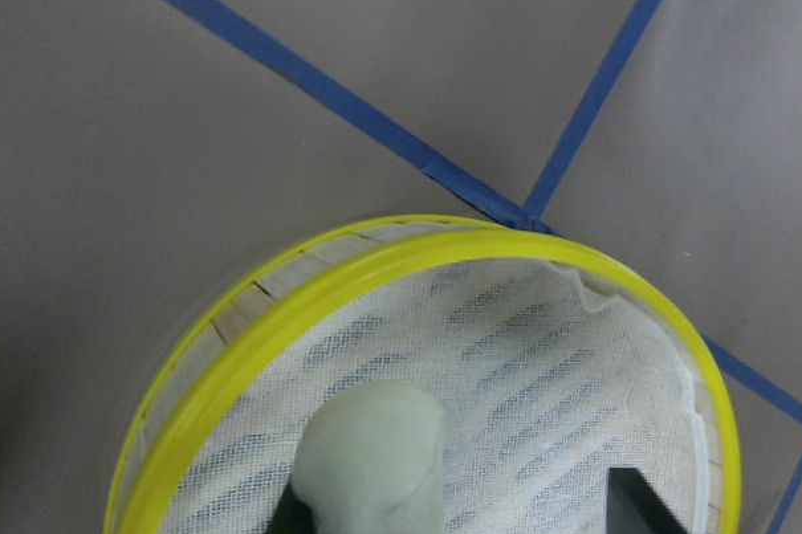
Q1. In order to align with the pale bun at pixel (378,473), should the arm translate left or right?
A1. Left

